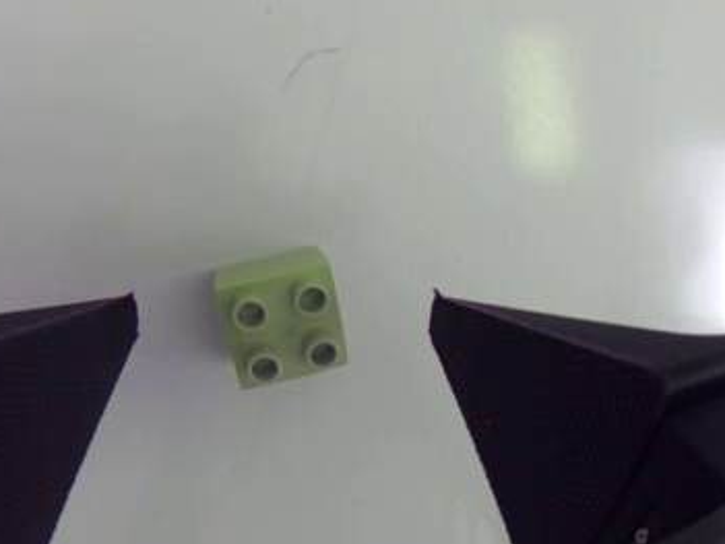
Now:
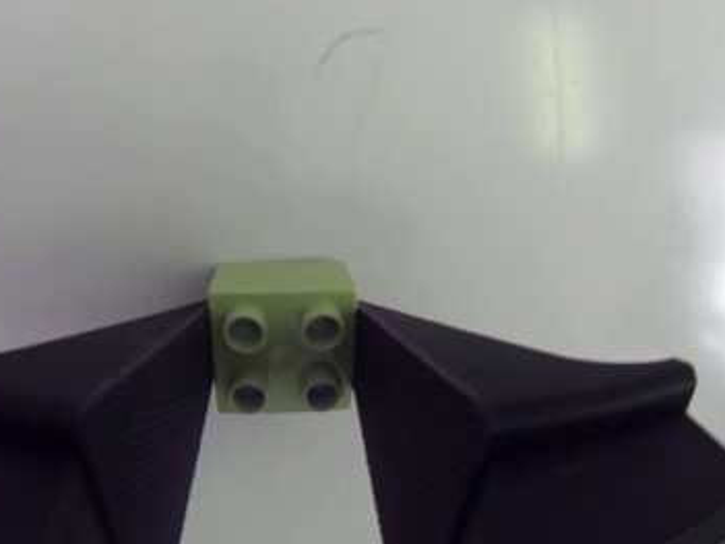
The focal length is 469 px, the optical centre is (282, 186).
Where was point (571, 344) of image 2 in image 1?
hidden
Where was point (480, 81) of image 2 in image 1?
[448, 92]
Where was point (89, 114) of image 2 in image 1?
[90, 123]
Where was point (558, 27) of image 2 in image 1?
[523, 41]
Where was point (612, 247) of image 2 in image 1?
[583, 247]
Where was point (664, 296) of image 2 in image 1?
[640, 296]
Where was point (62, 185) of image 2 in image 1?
[65, 187]
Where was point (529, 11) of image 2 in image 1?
[495, 26]
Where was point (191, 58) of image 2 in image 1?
[182, 73]
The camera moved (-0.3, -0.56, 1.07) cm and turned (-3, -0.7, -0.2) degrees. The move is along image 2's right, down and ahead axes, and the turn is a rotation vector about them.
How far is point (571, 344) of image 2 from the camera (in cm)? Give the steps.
Match in image 1: hidden, so can't triangulate
Depth ≈ 12.8 cm
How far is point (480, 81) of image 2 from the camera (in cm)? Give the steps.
Match in image 1: (448, 92)
Lens distortion: too large to triangulate
Depth ≈ 11.3 cm
